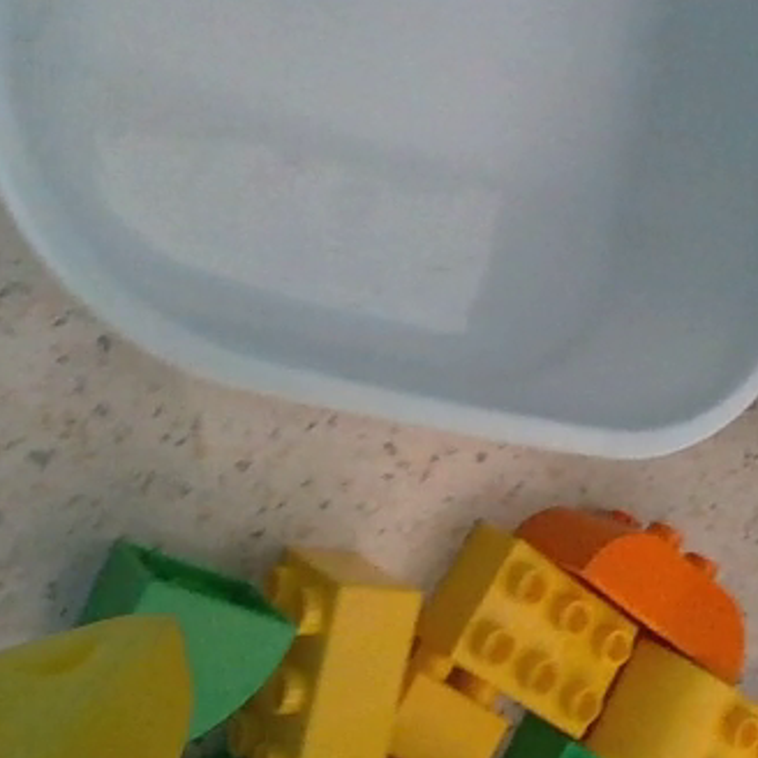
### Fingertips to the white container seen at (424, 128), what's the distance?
approximately 14.9 cm

